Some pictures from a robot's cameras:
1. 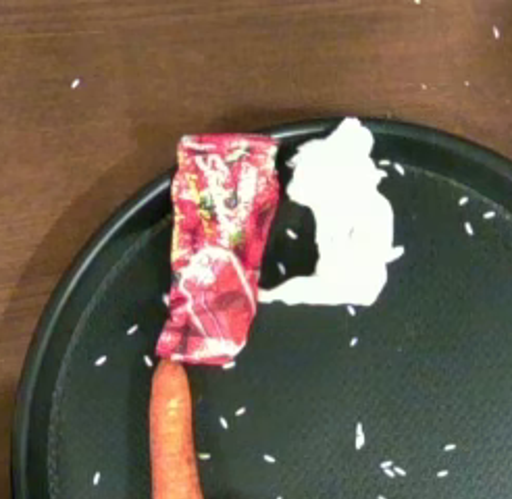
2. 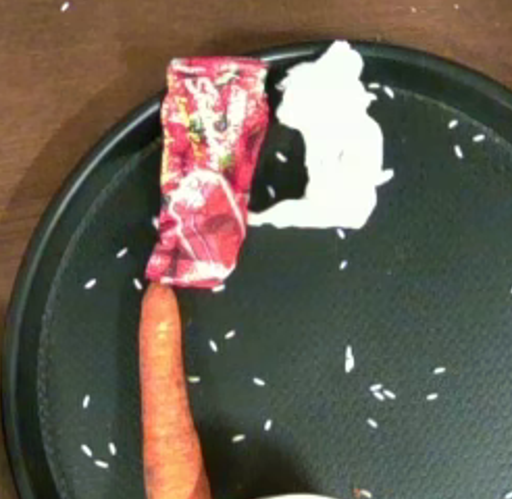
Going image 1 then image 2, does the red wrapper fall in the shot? no
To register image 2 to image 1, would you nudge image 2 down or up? down
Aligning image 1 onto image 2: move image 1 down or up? up
